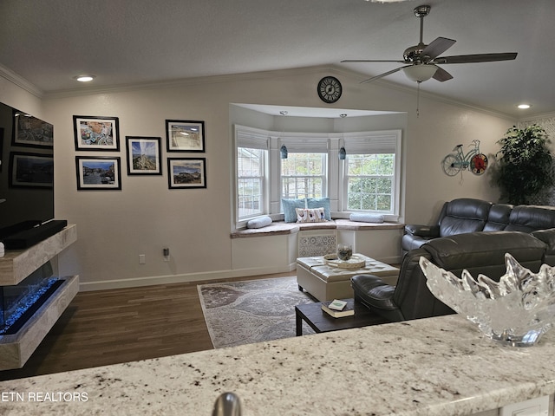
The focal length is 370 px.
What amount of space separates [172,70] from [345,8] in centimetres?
208

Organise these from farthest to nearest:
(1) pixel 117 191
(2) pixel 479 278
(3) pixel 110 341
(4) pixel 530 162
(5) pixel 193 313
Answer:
(4) pixel 530 162 > (1) pixel 117 191 > (5) pixel 193 313 > (3) pixel 110 341 > (2) pixel 479 278

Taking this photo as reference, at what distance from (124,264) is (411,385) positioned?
4.67 m

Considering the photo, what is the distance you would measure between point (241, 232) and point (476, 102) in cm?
432

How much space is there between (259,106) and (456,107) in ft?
10.8

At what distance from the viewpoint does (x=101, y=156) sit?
461 cm

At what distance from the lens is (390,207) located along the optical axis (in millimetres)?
6250

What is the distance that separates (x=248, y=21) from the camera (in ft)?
10.5

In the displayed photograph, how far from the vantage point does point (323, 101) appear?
5426 millimetres

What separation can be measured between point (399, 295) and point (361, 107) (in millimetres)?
3900

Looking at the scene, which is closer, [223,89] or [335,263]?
[335,263]

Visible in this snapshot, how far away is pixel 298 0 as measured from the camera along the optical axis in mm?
2945

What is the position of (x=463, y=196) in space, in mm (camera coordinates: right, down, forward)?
(3131, -197, 6293)

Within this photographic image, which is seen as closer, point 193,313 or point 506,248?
point 506,248

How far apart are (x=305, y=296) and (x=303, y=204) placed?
2212 millimetres

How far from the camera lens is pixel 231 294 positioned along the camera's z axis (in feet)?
14.7

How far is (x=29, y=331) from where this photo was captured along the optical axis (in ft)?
8.65

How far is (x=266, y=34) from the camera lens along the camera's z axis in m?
3.58

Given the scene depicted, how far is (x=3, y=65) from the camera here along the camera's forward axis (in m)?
3.38

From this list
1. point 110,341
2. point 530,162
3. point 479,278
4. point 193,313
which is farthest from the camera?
point 530,162

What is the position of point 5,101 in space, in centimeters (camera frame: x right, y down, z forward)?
(-255, -100, 351)

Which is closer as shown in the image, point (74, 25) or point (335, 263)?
point (74, 25)

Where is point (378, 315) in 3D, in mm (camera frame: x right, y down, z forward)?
(720, 764, 2666)
